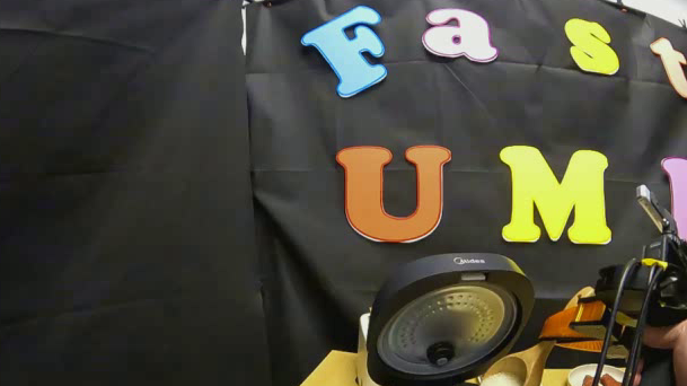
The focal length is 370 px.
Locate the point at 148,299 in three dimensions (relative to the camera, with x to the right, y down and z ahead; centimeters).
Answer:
(-44.2, 26.4, 69.5)

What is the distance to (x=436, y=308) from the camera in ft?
1.33

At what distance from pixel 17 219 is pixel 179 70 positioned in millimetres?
575

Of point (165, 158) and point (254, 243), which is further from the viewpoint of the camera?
point (254, 243)

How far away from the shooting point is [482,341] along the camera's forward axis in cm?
43.6

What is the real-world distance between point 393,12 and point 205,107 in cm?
66.0

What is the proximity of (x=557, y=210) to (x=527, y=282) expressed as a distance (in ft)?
2.06

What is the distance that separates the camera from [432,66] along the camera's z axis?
973 mm

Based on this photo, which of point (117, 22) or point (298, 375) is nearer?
point (117, 22)

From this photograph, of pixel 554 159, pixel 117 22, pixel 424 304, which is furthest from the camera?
pixel 554 159

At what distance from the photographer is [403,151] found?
98.7 cm

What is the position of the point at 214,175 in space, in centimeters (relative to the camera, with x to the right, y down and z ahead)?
(-33.6, -6.0, 91.1)

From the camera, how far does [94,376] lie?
1.757ft

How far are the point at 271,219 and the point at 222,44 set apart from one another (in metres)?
0.63

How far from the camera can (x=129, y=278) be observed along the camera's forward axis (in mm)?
664

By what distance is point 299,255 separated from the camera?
102.2 centimetres

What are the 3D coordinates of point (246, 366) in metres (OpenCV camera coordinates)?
(-0.278, 0.577, 0.919)

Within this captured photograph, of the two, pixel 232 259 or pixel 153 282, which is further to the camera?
pixel 232 259

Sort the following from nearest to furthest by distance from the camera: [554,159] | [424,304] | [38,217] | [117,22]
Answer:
[424,304]
[38,217]
[117,22]
[554,159]

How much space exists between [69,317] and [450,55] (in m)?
1.22

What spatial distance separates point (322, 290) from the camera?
3.304 feet

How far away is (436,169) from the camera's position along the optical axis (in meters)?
0.96

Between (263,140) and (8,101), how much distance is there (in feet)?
2.33
